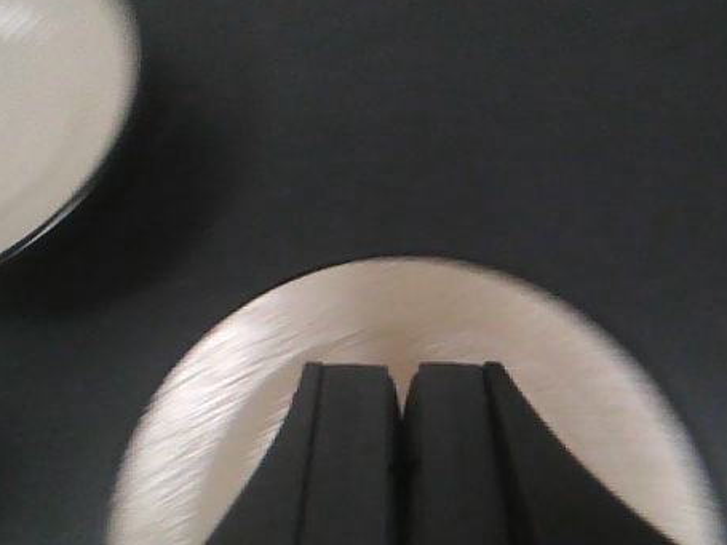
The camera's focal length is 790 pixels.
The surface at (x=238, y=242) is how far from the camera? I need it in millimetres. 407 mm.
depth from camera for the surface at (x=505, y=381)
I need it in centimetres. 10.9 cm.
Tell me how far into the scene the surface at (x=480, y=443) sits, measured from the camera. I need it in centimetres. 9.6 cm.
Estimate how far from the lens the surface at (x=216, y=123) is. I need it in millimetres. 435 mm.
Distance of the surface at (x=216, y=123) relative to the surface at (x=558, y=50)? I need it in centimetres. 18.9 cm.
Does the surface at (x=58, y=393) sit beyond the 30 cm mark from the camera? Yes.
